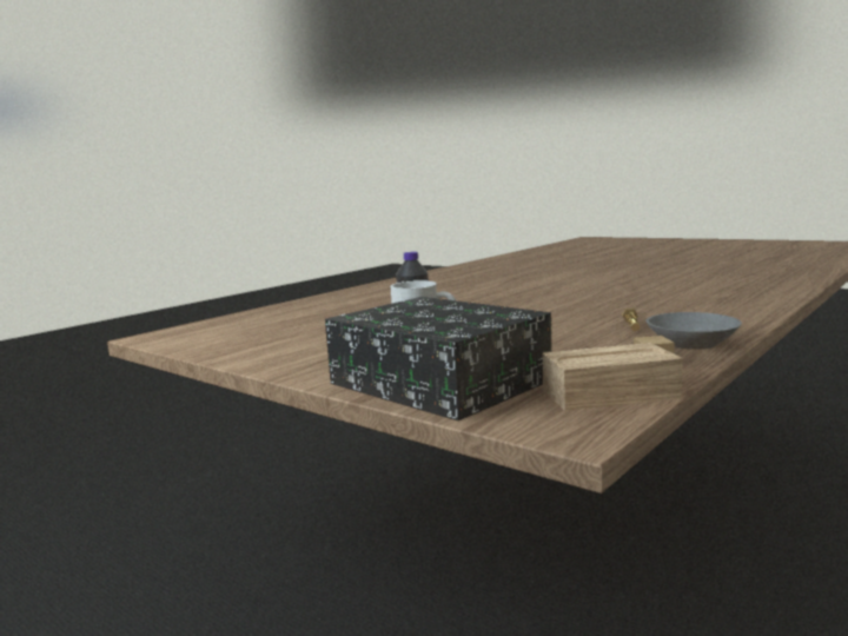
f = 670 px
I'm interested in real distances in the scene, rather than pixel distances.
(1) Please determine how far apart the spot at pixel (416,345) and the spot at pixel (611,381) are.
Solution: 238 mm.
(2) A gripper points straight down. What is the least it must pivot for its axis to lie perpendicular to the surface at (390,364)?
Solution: 90 degrees.
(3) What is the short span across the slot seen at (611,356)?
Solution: 40 mm.
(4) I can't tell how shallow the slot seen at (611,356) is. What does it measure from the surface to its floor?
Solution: 4 mm.
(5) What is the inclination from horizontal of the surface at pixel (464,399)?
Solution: 90 degrees.
